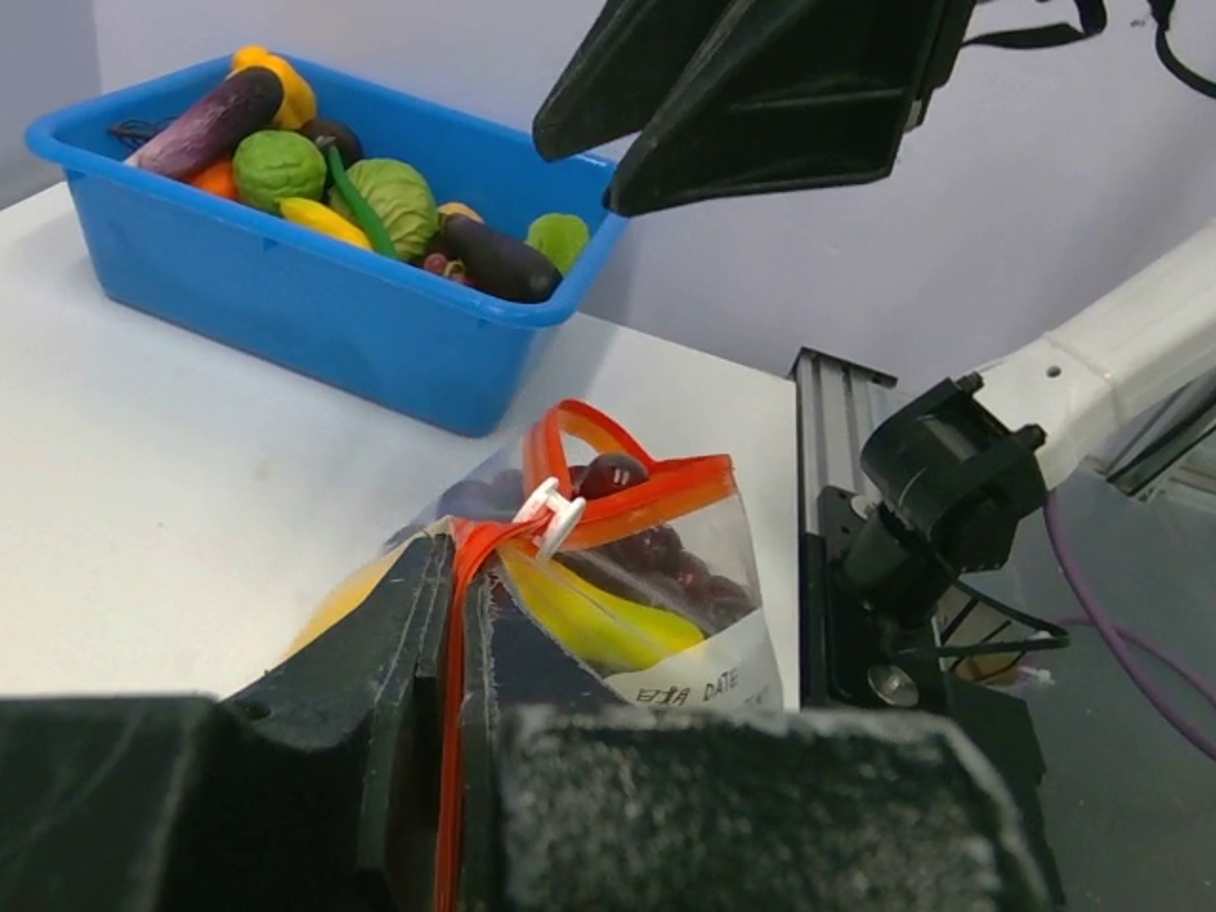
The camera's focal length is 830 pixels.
- the colourful plastic toy food at pixel (278, 166) real width: 6.7 cm
- nearest pick (the smooth yellow banana at pixel (614, 631), the colourful plastic toy food at pixel (278, 166)): the smooth yellow banana
